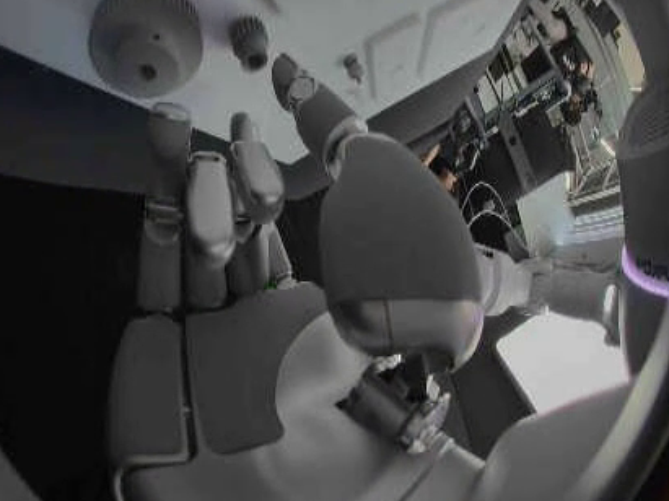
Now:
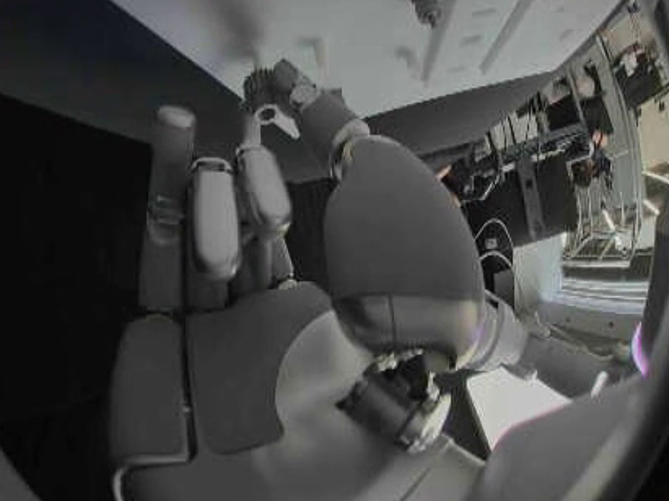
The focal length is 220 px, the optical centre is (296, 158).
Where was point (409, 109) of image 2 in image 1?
[373, 119]
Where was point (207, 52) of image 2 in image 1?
[224, 130]
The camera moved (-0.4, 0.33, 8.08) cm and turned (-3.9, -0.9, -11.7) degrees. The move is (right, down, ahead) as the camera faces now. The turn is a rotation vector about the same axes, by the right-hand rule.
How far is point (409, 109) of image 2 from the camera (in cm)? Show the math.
Match in image 1: (373, 119)
Lens distortion: too large to triangulate
Depth ≈ 26.7 cm
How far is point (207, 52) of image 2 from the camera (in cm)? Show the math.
Match in image 1: (224, 130)
Lens distortion: too large to triangulate
Depth ≈ 12.4 cm
